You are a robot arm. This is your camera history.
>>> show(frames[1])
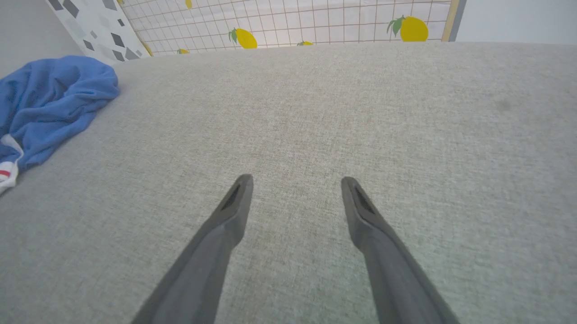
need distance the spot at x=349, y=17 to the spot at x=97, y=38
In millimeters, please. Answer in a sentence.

It's about 1257 millimetres.

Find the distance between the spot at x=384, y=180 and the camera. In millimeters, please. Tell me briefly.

125 millimetres.

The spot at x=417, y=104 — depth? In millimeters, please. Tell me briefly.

Roughly 166 millimetres.

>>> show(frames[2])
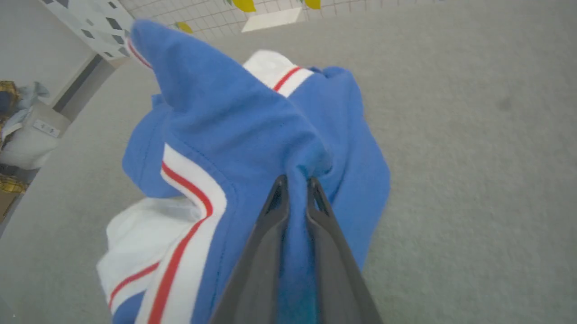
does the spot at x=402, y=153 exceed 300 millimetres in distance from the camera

no

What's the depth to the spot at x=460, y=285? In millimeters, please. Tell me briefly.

Around 118 millimetres.

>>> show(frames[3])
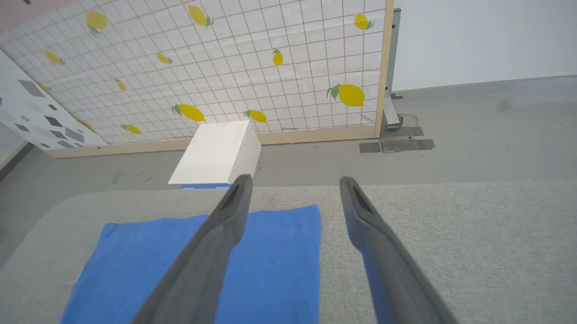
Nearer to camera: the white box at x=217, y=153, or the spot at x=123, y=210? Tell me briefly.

The spot at x=123, y=210, it seems.

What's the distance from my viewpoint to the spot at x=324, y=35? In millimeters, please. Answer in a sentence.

It's roughly 568 millimetres from the lens.

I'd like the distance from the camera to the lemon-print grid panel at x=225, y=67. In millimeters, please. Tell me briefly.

Around 672 millimetres.

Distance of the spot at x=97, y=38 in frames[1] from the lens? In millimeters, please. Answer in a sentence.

The depth is 1095 millimetres.

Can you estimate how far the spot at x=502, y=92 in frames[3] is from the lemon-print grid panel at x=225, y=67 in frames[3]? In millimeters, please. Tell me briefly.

Estimated: 963 millimetres.

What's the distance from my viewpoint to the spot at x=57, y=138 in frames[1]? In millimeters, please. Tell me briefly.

217 millimetres from the camera.

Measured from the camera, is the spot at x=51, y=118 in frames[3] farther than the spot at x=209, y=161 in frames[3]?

yes

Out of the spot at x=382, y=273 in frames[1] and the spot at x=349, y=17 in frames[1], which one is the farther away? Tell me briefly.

Farther: the spot at x=349, y=17 in frames[1]

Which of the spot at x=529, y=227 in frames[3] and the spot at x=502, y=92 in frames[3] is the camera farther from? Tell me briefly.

The spot at x=502, y=92 in frames[3], by depth.

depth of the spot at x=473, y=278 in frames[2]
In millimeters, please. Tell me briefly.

Roughly 118 millimetres from the viewpoint.

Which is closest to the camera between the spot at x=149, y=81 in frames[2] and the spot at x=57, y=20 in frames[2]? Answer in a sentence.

It looks like the spot at x=149, y=81 in frames[2] is nearer.

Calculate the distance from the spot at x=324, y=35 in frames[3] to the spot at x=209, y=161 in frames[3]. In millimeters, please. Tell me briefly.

About 510 millimetres, straight-line.

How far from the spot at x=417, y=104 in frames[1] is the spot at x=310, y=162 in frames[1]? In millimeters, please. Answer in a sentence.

I'd say 96 millimetres.

